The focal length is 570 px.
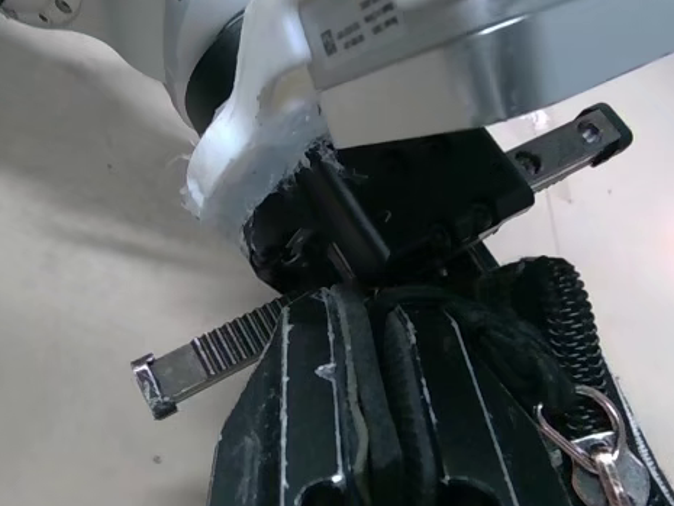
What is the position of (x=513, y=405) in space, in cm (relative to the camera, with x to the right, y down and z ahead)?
(2.0, 1.7, 6.8)

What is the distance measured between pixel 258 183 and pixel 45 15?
104mm

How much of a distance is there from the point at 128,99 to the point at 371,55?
18.2 cm

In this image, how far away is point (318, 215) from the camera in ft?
0.39

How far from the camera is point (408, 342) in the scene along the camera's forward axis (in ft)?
0.25

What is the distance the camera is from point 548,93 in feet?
0.22

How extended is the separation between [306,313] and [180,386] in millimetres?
50

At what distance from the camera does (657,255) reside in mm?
383

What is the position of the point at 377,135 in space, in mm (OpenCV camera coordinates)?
(6, -17, 84)

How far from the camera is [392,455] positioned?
2.43 inches

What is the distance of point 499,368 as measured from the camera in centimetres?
8.4

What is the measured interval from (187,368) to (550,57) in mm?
89

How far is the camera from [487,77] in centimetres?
6.6

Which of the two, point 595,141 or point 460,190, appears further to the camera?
point 595,141

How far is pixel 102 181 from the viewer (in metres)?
0.21

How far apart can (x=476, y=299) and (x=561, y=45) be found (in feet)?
0.15

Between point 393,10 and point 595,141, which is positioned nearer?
point 393,10

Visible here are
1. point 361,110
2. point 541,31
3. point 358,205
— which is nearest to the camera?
point 541,31

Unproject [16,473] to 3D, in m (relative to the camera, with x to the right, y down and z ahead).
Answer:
(-0.089, 0.062, 0.157)

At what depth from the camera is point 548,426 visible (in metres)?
0.08

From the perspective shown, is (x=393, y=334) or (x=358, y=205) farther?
(x=358, y=205)

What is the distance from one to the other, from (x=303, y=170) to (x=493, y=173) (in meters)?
0.04

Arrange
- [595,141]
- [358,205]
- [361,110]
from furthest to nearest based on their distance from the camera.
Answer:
[595,141], [358,205], [361,110]
